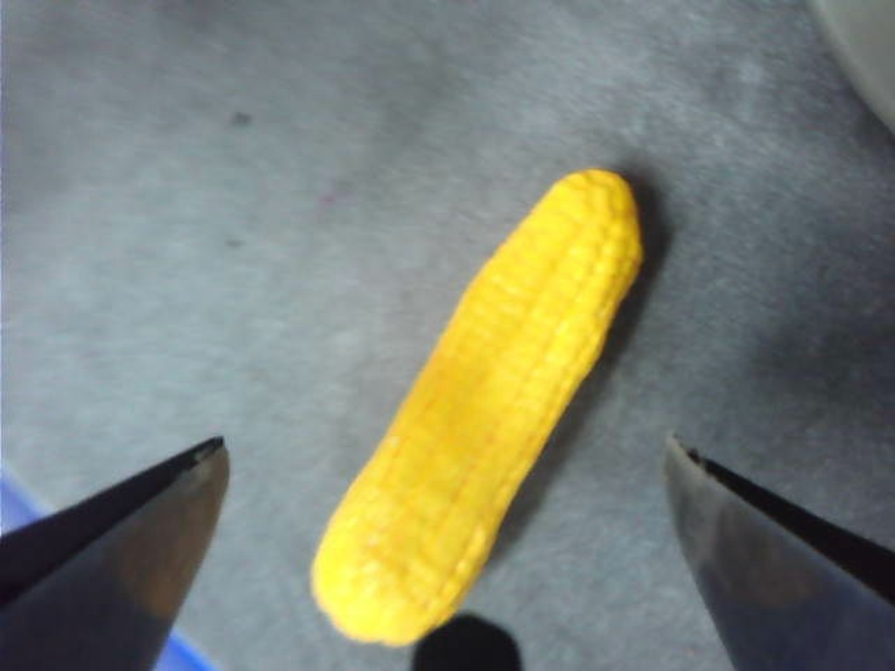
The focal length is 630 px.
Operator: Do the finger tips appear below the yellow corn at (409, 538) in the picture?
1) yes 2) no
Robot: 2)
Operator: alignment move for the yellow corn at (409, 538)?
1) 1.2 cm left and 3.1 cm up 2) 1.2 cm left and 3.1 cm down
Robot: 2)
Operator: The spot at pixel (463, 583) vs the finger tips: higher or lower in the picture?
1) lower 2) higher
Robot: 1)
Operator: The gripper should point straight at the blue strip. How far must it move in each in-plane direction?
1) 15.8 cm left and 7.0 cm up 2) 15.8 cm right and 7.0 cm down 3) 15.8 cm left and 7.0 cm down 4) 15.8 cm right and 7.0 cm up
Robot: 3)
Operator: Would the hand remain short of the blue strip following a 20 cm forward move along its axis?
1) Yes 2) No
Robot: 2)
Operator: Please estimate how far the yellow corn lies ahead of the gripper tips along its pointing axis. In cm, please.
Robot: 1.1 cm
